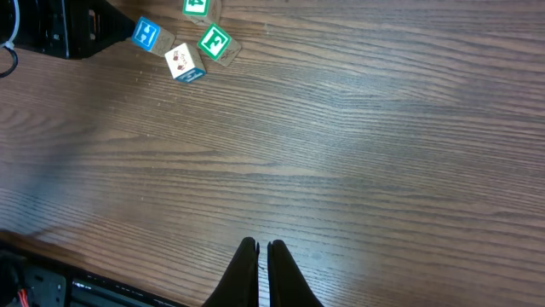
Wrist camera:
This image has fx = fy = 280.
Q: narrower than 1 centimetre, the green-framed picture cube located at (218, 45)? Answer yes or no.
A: no
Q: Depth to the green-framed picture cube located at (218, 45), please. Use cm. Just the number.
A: 29.2
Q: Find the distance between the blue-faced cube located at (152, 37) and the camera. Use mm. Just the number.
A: 303
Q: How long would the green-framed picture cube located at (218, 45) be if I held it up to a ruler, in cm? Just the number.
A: 4.0
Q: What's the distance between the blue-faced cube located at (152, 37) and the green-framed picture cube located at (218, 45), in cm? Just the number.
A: 7.8
